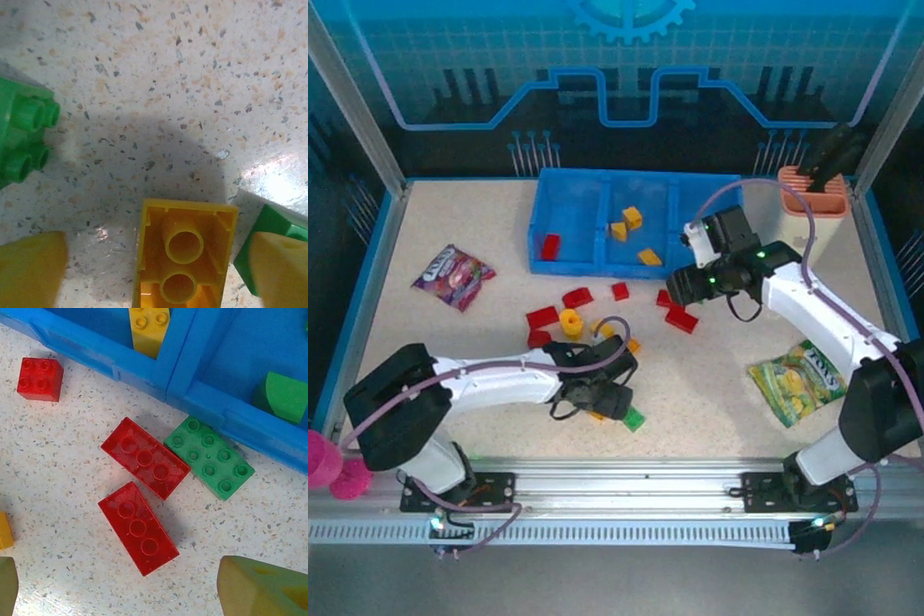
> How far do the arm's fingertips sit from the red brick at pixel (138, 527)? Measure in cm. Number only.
13.0
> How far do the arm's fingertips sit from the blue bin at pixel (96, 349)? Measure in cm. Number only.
15.9
